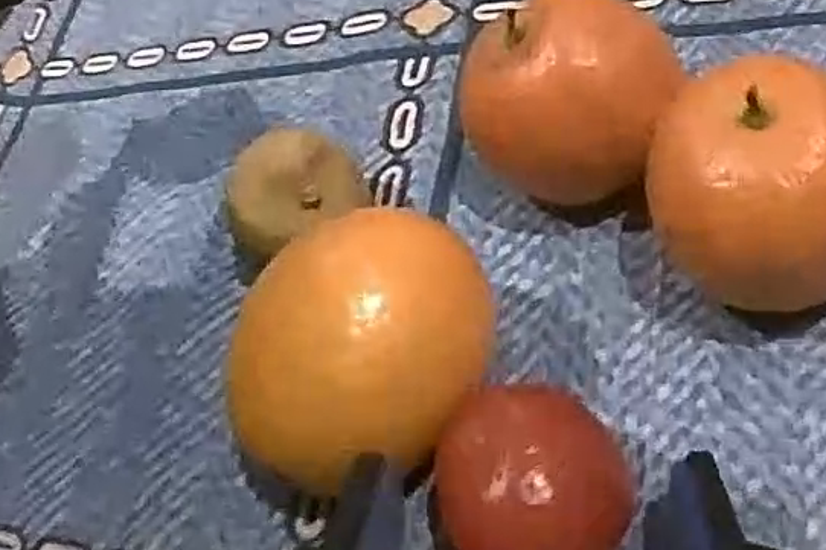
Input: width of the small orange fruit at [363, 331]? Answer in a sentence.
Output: The physical width of the small orange fruit at [363, 331] comes out to 3.4 cm.
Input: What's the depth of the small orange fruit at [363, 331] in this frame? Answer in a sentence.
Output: In this image, the depth of the small orange fruit at [363, 331] is roughly 12.5 cm.
